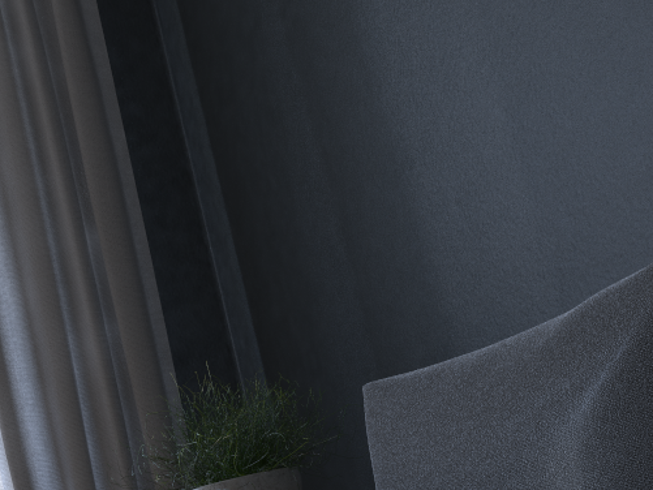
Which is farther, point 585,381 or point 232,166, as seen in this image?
point 232,166

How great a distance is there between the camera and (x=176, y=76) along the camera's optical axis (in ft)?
11.4

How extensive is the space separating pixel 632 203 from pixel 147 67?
2.11 m

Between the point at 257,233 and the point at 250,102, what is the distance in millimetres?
344

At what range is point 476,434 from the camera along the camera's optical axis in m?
1.41

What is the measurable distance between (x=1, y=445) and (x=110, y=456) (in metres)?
0.27

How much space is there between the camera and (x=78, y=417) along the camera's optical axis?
2867 mm

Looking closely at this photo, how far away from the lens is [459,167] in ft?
6.89

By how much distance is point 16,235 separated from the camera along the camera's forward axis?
2997 mm

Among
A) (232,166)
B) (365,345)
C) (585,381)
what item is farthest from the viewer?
(232,166)

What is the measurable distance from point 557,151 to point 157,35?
77.9 inches

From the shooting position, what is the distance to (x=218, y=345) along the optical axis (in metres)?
3.30

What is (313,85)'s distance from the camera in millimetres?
2609

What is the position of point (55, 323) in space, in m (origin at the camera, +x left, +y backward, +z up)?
(0.70, -2.92, -0.20)

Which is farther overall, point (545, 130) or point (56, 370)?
point (56, 370)

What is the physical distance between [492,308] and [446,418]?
1.89 feet

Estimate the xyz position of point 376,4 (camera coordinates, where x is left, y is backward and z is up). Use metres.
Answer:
(-0.09, -2.30, 0.47)

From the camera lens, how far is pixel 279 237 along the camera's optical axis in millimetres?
2900

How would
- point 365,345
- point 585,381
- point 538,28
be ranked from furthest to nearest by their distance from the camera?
point 365,345 > point 538,28 > point 585,381

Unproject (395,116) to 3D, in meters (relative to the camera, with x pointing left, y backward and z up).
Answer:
(-0.13, -2.29, 0.25)

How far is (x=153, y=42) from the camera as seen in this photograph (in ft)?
11.6

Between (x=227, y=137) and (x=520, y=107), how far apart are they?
1367 mm

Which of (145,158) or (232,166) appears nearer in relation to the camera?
(232,166)
